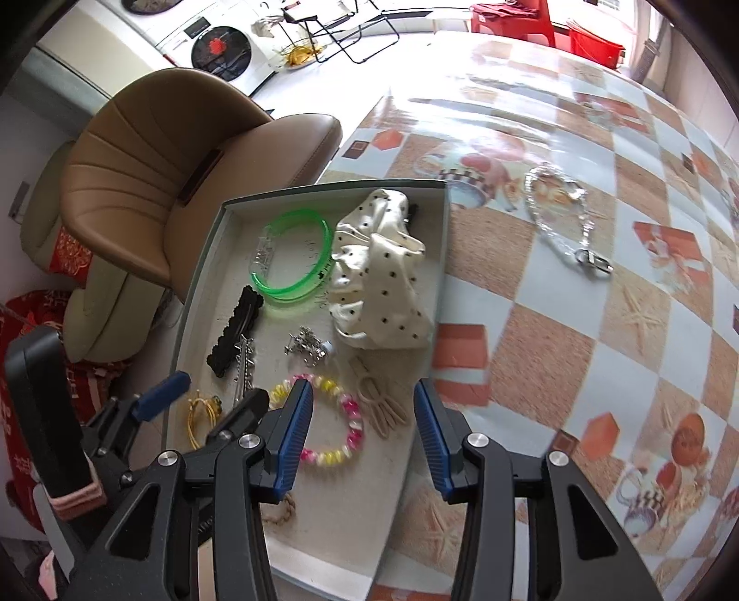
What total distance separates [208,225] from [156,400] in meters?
0.449

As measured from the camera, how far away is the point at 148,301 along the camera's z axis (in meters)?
1.001

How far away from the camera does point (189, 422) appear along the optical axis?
0.221 meters

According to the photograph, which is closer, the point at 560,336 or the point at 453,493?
the point at 453,493

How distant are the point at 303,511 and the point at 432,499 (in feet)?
0.314

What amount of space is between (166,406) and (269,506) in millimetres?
113

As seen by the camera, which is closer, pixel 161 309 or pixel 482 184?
pixel 482 184

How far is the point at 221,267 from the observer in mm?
254

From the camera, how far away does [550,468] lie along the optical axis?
0.197 ft

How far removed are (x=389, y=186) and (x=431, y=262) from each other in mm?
61

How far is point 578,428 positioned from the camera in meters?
0.132

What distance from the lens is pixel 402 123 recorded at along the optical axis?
0.783ft

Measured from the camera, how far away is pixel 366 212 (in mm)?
186

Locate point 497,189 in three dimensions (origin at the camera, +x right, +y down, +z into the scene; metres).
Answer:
(0.106, -0.099, 0.189)

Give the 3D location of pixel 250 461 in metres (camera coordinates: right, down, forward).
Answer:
(-0.032, 0.042, 0.070)

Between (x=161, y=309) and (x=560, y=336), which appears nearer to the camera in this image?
(x=560, y=336)

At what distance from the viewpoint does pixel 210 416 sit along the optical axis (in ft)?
0.685

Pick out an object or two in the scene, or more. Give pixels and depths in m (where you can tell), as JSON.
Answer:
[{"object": "crystal chain", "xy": [561, 222]}, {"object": "bead bracelet", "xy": [324, 421]}, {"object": "beige clip", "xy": [381, 407], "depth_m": 0.177}, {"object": "worktop", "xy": [578, 347], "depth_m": 0.145}, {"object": "scrunchie", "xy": [379, 282], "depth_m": 0.138}]
